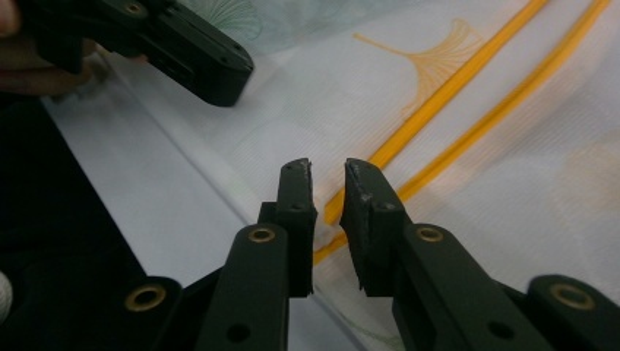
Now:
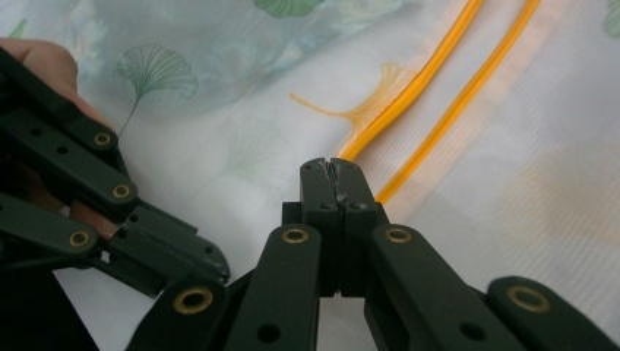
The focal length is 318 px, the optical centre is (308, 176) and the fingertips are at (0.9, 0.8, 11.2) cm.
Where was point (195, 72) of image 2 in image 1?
[259, 16]
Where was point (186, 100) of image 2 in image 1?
[249, 41]
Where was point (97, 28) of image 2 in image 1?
out of view
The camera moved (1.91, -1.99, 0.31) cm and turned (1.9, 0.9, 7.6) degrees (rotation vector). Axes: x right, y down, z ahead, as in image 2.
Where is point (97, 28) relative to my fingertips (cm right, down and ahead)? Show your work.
Same point in image 1: out of view, so can't triangulate
Depth ~ 19.9 cm
Right of the camera ~ -13.4 cm
Down from the camera ~ -9.4 cm
From the fingertips = (right, down, depth) - fingertips = (-13.4, -9.4, 19.9) - (0.9, 0.8, 11.2) = (-14.3, -10.2, 8.7) cm
Between the fingers? no
